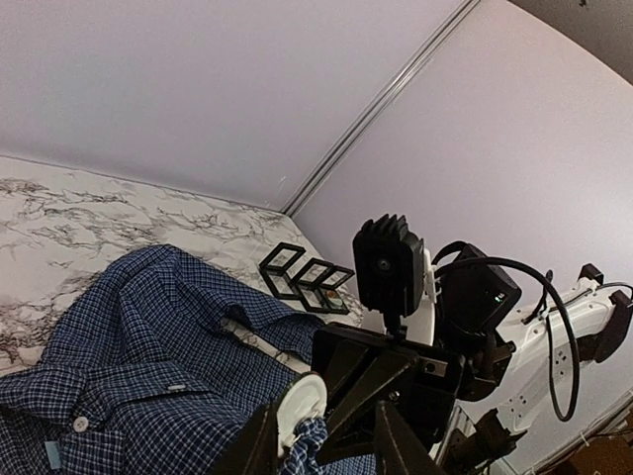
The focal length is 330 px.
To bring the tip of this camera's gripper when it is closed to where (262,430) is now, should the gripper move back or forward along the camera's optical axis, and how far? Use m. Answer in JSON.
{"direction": "back", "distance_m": 0.018}

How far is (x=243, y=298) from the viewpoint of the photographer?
511mm

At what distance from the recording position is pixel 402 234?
6.69 inches

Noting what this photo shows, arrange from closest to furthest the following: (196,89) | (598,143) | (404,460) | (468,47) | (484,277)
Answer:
(404,460), (484,277), (196,89), (598,143), (468,47)

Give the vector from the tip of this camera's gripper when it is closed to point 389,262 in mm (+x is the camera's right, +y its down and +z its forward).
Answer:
(34, -43, 83)

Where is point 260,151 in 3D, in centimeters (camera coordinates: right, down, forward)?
(-14.7, -21.7, 75.8)

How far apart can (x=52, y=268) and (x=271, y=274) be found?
0.41m

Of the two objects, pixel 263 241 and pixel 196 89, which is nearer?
pixel 196 89

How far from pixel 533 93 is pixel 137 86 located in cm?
88.0

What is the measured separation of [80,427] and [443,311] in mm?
284

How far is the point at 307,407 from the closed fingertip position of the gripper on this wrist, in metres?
0.05

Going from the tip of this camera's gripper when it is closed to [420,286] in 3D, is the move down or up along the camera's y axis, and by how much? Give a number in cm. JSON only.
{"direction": "up", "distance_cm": 2.9}

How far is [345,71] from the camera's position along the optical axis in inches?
28.77

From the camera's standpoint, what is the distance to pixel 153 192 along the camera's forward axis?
56.8cm

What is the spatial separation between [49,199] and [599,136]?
109.6 cm

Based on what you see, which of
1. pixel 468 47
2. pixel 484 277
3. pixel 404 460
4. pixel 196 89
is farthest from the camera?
pixel 468 47

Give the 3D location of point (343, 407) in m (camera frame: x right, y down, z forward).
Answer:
(0.010, 0.082, 0.154)

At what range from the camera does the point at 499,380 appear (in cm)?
28.1

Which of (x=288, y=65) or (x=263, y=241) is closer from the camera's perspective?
(x=288, y=65)

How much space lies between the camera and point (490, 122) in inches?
28.99

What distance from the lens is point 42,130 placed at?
37.4 centimetres

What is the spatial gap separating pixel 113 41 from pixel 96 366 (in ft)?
1.45

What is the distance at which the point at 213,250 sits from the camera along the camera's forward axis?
1.859 feet

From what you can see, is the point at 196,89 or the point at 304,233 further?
the point at 304,233

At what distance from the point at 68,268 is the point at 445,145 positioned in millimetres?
830

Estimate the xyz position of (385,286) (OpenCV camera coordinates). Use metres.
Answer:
(0.035, 0.024, 0.185)

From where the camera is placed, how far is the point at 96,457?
0.491 ft
